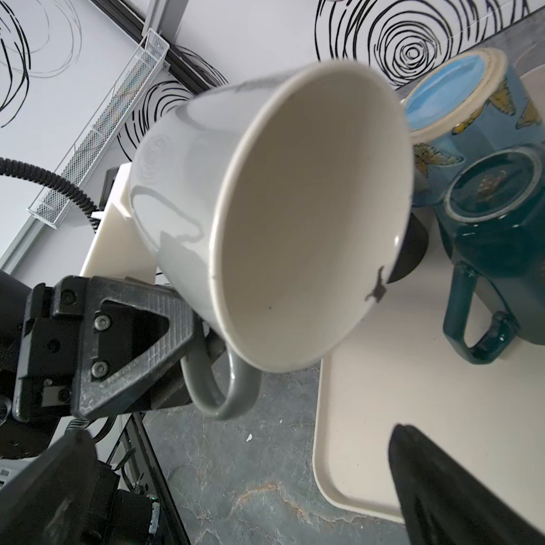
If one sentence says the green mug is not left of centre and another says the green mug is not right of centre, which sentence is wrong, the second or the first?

the second

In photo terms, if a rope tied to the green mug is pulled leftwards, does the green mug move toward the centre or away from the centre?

toward the centre

